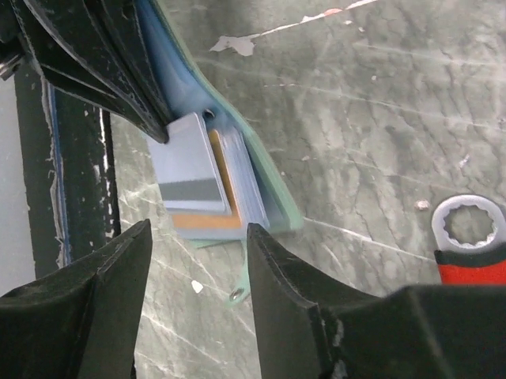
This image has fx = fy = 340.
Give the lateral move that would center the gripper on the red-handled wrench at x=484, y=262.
right by 5.4 in
